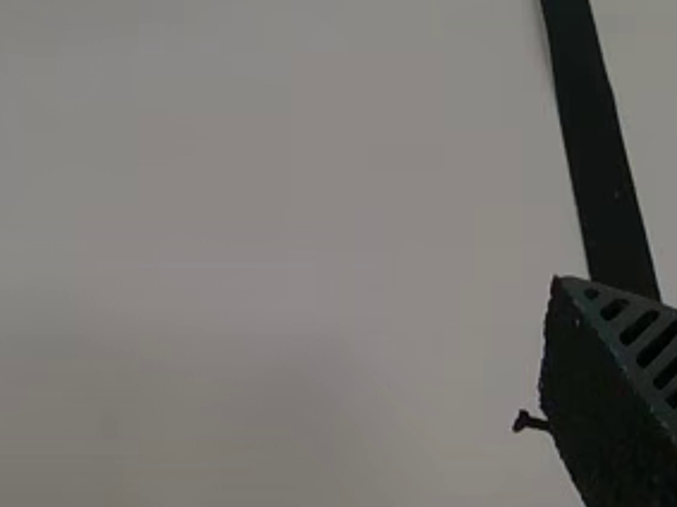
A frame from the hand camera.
Tell me if the spot at pixel x=498, y=450 is beyond 50 centimetres from the camera. (Y/N)
N
Please give distance of the spot at pixel x=632, y=422 from the spot at pixel x=352, y=343. Measure in centimeters. Tell me briefly.
23.1 centimetres
Distance of the spot at pixel x=532, y=374 from camera < 40 centimetres? (Y/N)
Y
